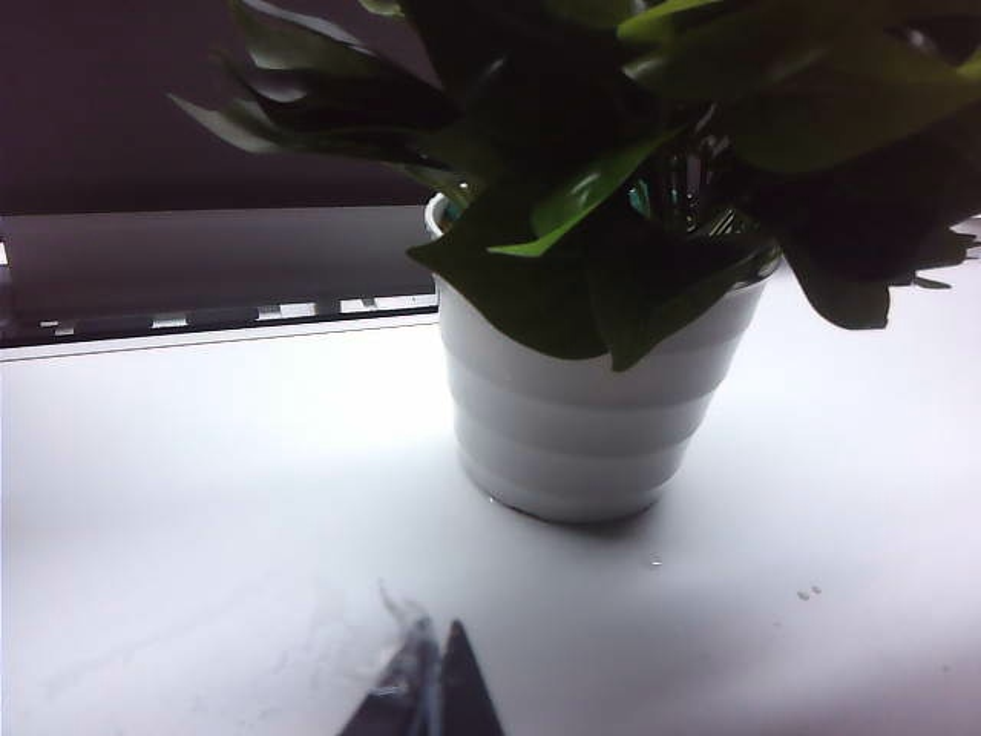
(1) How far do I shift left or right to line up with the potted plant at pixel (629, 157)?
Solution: That's 0.038 m right.
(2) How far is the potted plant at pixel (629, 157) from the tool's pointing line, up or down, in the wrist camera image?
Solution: Target offset 0.043 m up.
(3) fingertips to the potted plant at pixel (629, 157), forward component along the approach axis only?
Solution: Close to 0.104 m.
